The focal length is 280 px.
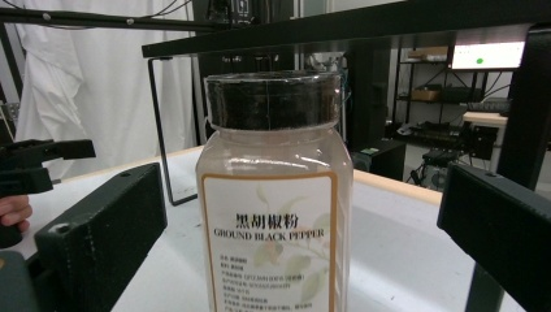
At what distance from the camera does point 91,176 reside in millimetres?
530

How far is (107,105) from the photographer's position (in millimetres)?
1633

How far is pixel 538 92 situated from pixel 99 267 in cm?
15.4

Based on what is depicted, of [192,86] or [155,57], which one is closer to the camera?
[155,57]

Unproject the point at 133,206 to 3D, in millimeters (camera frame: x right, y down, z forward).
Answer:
(-38, 14, 75)

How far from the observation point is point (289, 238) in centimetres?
11.8

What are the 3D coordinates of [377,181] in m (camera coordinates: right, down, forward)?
(0.169, 0.043, 0.465)

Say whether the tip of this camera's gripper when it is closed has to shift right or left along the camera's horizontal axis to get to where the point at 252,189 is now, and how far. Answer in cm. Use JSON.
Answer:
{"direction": "left", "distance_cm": 1.8}

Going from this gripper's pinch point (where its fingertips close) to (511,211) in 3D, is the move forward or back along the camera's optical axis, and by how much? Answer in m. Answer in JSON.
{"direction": "back", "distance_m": 0.043}

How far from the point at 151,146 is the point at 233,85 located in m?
1.922

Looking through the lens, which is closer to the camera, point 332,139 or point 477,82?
point 332,139

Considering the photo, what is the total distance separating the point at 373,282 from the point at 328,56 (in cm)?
266.3

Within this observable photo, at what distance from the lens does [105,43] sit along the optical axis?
5.215 feet

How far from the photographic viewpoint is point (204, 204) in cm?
12.3

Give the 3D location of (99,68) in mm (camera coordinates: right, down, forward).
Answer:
(-990, -491, 1580)

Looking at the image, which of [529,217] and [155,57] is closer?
[529,217]

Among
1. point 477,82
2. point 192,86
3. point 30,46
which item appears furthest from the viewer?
point 477,82

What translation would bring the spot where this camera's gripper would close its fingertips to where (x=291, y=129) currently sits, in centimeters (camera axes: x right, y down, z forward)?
(-0.2, -1.7, -0.1)

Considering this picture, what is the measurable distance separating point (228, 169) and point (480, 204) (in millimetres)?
85

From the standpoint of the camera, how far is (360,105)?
2.359m

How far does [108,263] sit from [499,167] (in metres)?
0.145

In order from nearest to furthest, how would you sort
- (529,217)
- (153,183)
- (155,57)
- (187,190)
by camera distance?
(529,217) < (153,183) < (155,57) < (187,190)

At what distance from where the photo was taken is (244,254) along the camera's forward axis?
0.121 meters

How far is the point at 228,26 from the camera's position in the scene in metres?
1.253

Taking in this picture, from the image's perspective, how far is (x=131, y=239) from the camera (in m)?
0.075

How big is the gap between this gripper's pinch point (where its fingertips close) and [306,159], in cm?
0.7
